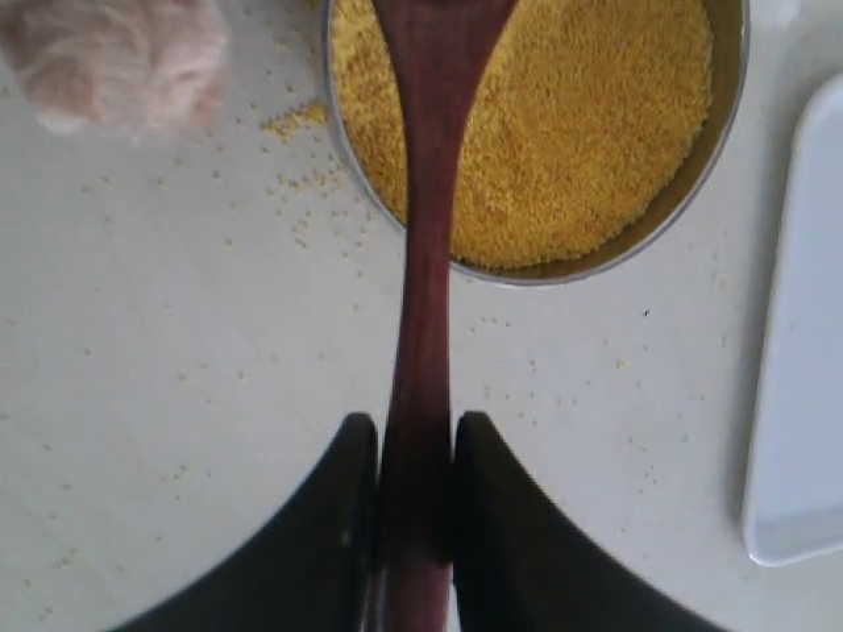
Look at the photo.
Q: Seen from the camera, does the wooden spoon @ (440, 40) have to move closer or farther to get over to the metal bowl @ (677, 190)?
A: farther
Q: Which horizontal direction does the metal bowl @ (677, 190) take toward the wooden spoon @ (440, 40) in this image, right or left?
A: left
